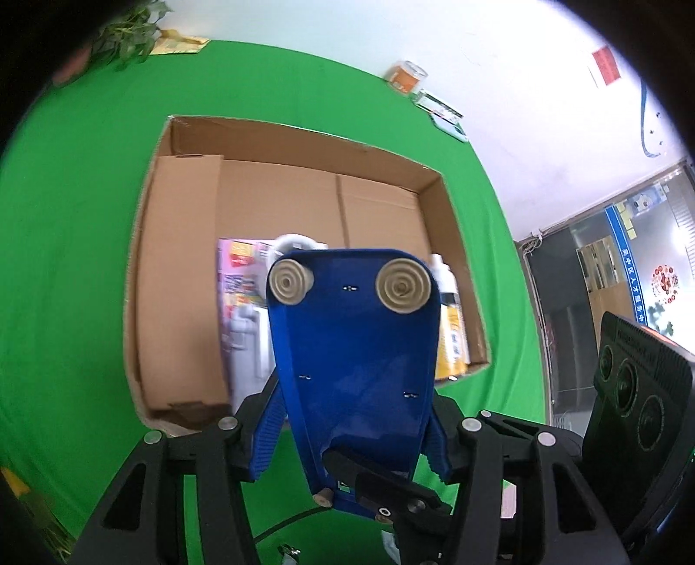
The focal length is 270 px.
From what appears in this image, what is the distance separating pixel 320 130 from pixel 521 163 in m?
1.219

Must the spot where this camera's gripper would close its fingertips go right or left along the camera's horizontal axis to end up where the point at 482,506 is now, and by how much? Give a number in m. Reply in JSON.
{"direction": "right", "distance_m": 0.030}

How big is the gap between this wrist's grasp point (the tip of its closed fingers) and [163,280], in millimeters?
154

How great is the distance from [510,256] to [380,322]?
65.9cm

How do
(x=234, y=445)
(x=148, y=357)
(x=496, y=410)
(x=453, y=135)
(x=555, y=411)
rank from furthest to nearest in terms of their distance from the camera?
1. (x=555, y=411)
2. (x=453, y=135)
3. (x=496, y=410)
4. (x=148, y=357)
5. (x=234, y=445)

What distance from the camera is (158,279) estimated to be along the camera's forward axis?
0.165 metres

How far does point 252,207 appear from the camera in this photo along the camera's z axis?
285mm

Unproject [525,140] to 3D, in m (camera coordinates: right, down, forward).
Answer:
(0.808, -0.728, 0.863)

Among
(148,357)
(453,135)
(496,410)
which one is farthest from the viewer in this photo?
(453,135)

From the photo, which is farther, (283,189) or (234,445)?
(283,189)

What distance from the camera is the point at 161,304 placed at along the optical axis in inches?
6.40

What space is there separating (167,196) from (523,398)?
27.37 inches

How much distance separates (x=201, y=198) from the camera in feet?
0.644

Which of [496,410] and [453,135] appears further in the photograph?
[453,135]

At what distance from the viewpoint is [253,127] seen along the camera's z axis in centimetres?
26.1

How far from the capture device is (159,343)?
6.16 inches

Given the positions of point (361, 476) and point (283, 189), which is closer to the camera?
point (361, 476)

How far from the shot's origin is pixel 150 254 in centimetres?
16.4

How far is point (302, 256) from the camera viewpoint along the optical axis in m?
0.076

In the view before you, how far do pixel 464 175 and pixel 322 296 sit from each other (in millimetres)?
665

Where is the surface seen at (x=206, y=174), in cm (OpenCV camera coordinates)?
(-13.4, -11.6, 20.2)

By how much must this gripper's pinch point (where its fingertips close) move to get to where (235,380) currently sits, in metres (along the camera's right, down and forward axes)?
(-0.095, 0.034, 0.070)

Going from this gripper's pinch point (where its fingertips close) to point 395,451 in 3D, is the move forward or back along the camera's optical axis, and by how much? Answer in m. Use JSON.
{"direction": "back", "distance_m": 0.041}

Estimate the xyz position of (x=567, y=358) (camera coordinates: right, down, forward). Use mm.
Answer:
(1888, 519, 1692)

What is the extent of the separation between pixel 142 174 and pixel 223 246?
176mm

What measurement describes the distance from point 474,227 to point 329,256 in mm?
550

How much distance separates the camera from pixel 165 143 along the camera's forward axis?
208mm
